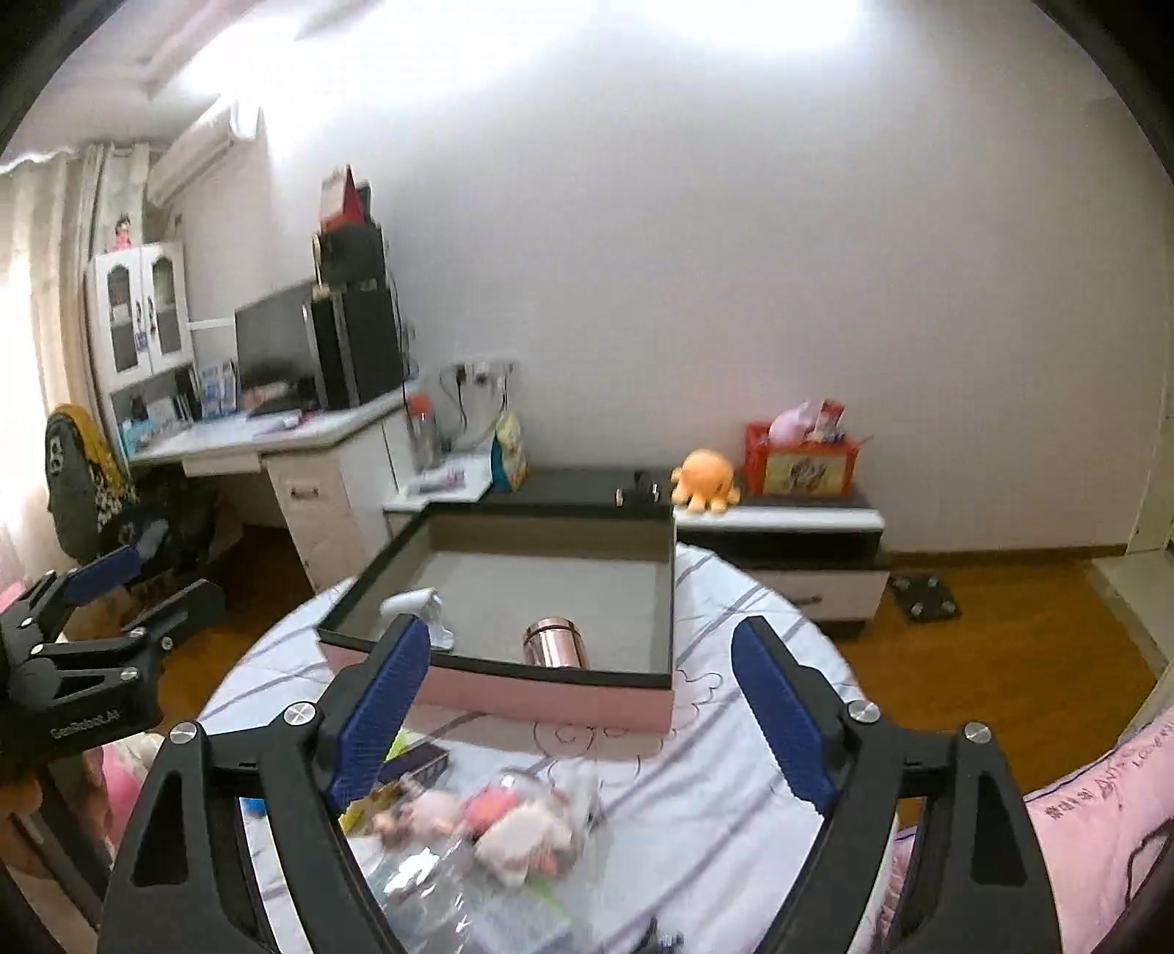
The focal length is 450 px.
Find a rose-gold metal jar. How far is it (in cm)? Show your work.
Position in the image: (552, 643)
Endpoints: (523, 641), (582, 643)
Apparent size = sqrt((582 - 523)^2 + (643 - 641)^2) = 59 px
Actual size ≈ 4.2 cm
Distance = focal length * actual size / apparent size = 450 * 4.2 / 59 = 32.0 cm
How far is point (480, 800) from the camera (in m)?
0.180
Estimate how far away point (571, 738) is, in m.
0.277
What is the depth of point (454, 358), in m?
1.428
